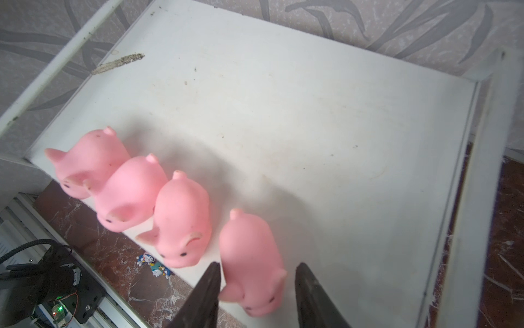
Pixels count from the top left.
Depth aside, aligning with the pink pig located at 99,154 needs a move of 0.098 m to the left and 0.040 m up.
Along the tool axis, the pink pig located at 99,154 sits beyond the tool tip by 0.048 m.
